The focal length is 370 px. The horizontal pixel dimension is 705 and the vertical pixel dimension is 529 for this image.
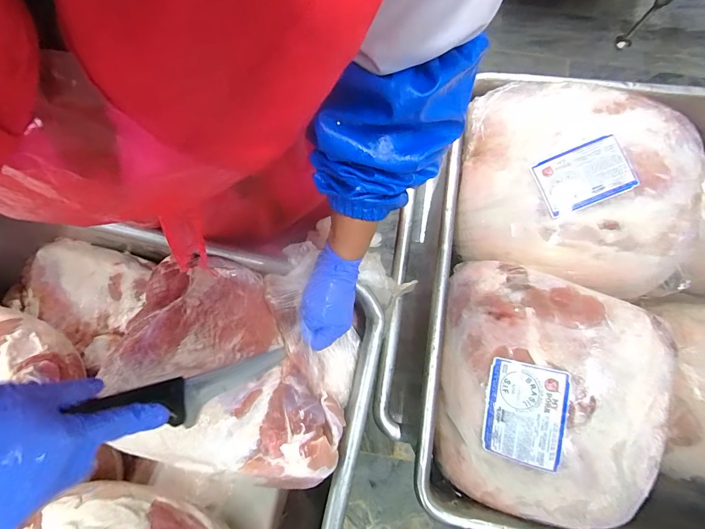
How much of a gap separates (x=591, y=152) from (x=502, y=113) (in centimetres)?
13.0

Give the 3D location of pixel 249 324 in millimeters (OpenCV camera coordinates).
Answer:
(-119, 69, 423)

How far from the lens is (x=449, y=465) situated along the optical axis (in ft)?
1.611

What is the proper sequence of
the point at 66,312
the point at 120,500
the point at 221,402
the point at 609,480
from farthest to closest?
the point at 66,312 → the point at 120,500 → the point at 609,480 → the point at 221,402

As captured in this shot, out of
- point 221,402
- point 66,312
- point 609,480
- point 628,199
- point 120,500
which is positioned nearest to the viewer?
point 221,402

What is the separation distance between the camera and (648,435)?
0.394 meters

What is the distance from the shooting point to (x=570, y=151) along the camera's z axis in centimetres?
50.4

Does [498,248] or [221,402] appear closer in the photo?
[221,402]

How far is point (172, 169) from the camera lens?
0.568 feet

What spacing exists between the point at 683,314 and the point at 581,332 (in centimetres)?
33.3

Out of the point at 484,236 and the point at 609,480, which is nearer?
the point at 609,480

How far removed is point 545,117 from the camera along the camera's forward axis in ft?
1.731

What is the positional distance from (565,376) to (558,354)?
0.92 inches

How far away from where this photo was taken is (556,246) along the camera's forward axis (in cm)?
51.5

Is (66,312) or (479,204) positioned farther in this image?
(66,312)

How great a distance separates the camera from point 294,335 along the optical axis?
1.376ft

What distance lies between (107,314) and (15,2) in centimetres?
61.1

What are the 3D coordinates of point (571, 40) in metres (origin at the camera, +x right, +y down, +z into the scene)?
(0.885, -0.910, 1.567)

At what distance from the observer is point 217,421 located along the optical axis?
13.85 inches

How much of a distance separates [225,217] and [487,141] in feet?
1.275

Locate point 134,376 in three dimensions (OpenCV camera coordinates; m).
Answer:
(-0.214, 0.110, 0.355)

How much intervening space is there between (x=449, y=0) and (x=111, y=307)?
0.655 meters

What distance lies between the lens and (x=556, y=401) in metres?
0.403
